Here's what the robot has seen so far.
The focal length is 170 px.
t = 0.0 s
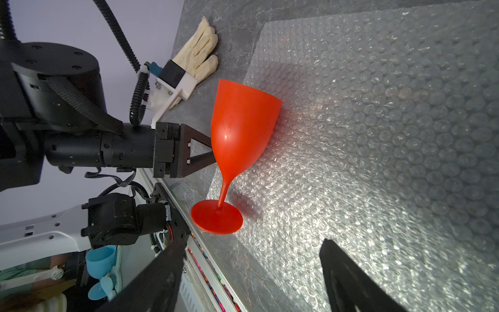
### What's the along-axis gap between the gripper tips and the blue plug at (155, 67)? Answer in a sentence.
Moving straight along its axis, the tool tip reaches the level of the blue plug at (155, 67) after 19.4 centimeters.

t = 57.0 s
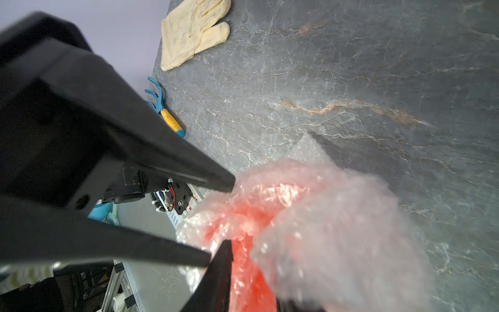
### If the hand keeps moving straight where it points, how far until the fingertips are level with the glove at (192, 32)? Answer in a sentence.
The along-axis distance from the fingertips to the glove at (192, 32) works out to 38.7 centimeters.

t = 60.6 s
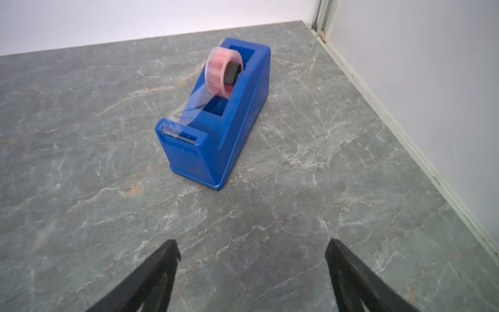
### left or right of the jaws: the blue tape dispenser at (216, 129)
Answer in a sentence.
With respect to the fingers, the blue tape dispenser at (216, 129) is located on the left.

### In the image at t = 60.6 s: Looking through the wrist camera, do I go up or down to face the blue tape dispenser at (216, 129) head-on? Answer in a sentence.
In the wrist camera frame, the gripper points at the blue tape dispenser at (216, 129) by going up.

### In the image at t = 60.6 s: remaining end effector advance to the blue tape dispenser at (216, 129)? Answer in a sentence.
Depth-wise, along the approach, the blue tape dispenser at (216, 129) lies in front of the fingers by 8.8 centimeters.

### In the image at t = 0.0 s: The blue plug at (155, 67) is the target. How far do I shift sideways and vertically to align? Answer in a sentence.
To aim the arm at the blue plug at (155, 67), jog it 13.1 centimeters left and 7.7 centimeters up.

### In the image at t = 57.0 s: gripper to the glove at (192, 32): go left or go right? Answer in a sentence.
Horizontally, the glove at (192, 32) is offset from the gripper to the left.

